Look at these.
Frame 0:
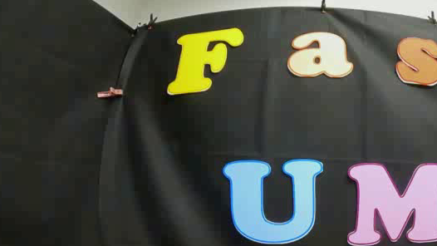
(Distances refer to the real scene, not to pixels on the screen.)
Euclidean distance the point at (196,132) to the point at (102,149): 0.43 m
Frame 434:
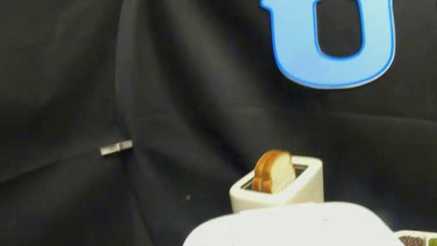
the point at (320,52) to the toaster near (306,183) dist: 0.32 m
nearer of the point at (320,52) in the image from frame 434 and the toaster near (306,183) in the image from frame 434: the toaster near (306,183) in the image from frame 434
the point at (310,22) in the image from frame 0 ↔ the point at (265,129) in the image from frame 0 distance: 0.54 m
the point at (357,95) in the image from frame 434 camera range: 0.50 m
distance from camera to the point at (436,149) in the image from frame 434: 0.41 m
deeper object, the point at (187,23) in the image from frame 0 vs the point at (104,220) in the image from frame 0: the point at (187,23) in the image from frame 0
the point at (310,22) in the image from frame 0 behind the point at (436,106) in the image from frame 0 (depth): 0.29 m
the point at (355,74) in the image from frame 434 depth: 0.50 m
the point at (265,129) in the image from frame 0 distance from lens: 0.88 m
